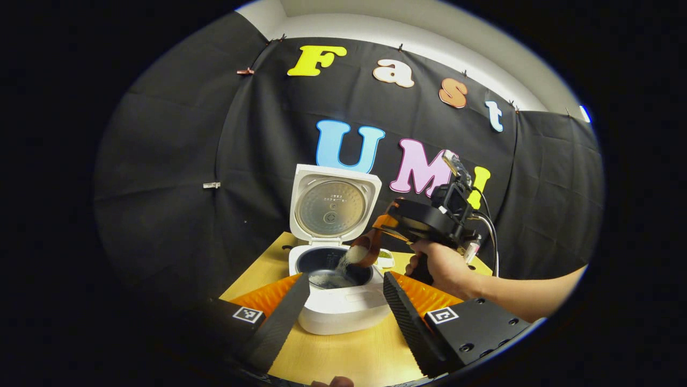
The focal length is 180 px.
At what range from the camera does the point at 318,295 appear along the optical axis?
270mm

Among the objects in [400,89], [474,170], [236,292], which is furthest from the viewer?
[474,170]

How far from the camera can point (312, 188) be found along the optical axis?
0.422m

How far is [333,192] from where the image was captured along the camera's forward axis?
17.59 inches

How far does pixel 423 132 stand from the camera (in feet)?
2.463

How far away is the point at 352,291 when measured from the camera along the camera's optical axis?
0.946 feet

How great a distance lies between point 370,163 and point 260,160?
53.6cm

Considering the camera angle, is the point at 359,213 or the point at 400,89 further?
the point at 400,89

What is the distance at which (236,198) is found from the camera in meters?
0.781

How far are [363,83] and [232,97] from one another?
695mm

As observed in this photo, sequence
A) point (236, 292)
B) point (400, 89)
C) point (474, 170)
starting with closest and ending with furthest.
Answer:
point (236, 292), point (400, 89), point (474, 170)

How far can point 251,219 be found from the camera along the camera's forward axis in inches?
32.17

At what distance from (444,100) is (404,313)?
1068 mm

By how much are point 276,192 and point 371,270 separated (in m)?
0.606

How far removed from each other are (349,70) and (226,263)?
1.422 metres

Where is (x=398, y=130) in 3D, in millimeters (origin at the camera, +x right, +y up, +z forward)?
(267, 369, 749)

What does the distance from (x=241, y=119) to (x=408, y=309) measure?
0.998 m

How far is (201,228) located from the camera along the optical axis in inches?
24.84

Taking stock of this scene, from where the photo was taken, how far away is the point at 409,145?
0.766 meters

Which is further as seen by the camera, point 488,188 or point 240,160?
point 488,188

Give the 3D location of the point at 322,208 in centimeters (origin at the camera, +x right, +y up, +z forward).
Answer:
(-5.9, -3.5, 46.5)

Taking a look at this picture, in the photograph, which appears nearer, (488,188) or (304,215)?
(304,215)

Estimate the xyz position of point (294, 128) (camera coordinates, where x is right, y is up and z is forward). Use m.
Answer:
(-0.234, 0.370, 0.730)
